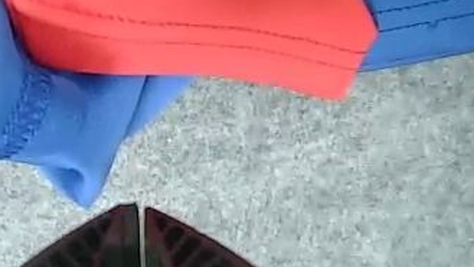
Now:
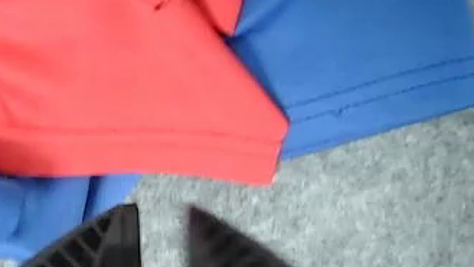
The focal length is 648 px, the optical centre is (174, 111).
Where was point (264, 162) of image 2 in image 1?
[340, 74]
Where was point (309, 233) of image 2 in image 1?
[371, 153]
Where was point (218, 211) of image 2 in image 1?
[272, 123]
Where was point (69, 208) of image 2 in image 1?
[120, 110]
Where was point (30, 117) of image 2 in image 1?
[92, 1]
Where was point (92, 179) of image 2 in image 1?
[148, 79]
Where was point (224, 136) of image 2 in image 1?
[304, 41]
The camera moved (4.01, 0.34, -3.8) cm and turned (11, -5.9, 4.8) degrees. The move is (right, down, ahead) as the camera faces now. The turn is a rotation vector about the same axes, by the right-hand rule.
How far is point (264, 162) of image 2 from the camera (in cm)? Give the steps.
In image 1: (340, 74)
Lens distortion: small
With the camera's turn undone = (340, 74) rotated by (-11, 5.9, -4.8) degrees = (416, 183)
Disparity in x = 416 − 264 = 152 px
Pixels from centre = 416 − 174 = 242 px
Depth = (focal length × move right − pixels from centre × move ahead) ÷ disparity = (648 × 4.01 − 242 × (-3.8)) ÷ 152 = (2598.48 − (-919.6)) ÷ 152 = 3518.08 ÷ 152 = 23.1 cm
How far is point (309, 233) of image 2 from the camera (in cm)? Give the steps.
In image 1: (371, 153)
Lens distortion: small
With the camera's turn undone = (371, 153) rotated by (-11, 5.9, -4.8) degrees = (462, 264)
Disparity in x = 462 − 309 = 153 px
Pixels from centre = 462 − 174 = 288 px
Depth = (focal length × move right − pixels from centre × move ahead) ÷ disparity = (648 × 4.01 − 288 × (-3.8)) ÷ 153 = (2598.48 − (-1094.4)) ÷ 153 = 3692.88 ÷ 153 = 24.1 cm
